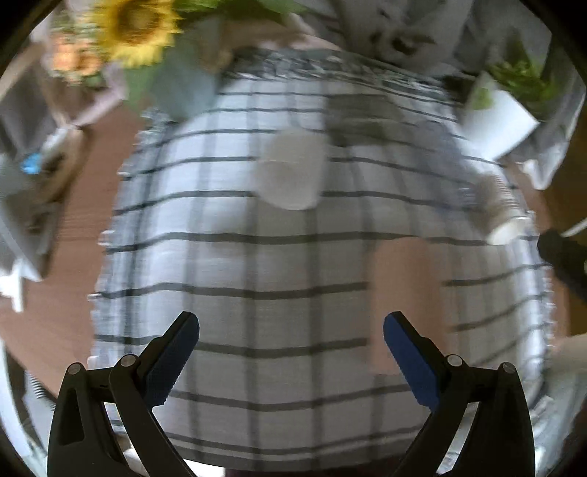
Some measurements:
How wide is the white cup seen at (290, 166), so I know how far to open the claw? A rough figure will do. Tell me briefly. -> Best guess: 0.06 meters.
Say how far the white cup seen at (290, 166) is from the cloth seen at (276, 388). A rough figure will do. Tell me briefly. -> Just about 0.19 meters.
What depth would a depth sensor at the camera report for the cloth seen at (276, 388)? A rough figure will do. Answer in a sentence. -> That's 0.18 meters.
